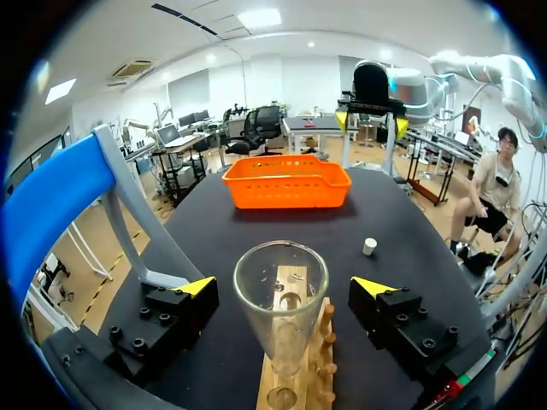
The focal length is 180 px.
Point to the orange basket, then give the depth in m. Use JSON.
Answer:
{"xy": [286, 180], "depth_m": 0.376}

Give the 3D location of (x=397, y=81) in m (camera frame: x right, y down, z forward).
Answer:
(0.299, -0.342, 0.301)

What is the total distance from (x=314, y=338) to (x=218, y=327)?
12.9 cm

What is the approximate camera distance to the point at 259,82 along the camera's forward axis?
3.97 meters

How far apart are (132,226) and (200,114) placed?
167.81 inches

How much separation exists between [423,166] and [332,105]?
298.5 cm

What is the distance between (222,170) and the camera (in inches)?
73.92

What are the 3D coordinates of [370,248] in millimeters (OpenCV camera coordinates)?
(151, 61, 281)

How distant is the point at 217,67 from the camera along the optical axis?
375.7 centimetres

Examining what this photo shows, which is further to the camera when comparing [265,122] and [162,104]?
[162,104]

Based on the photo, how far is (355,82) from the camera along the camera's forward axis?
0.843ft

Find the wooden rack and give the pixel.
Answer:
(301, 380)

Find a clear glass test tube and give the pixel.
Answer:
(281, 329)

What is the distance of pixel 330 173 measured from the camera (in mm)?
497

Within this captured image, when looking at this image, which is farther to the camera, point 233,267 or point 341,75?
point 341,75

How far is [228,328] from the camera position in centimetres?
20.3

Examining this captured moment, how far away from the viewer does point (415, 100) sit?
30.9 cm

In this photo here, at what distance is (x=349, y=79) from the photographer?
381.1 centimetres

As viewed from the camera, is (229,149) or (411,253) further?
(229,149)

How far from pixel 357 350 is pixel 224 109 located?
5.75 m
